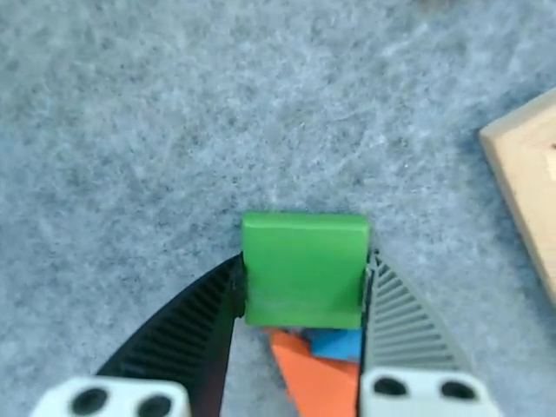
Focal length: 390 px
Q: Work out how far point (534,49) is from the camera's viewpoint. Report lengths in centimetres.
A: 10 cm
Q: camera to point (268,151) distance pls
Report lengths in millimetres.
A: 118 mm
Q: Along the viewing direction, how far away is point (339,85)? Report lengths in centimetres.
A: 11 cm
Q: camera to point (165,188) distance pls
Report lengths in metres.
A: 0.12 m
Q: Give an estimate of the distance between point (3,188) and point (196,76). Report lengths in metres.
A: 0.07 m
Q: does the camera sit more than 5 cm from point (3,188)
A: yes
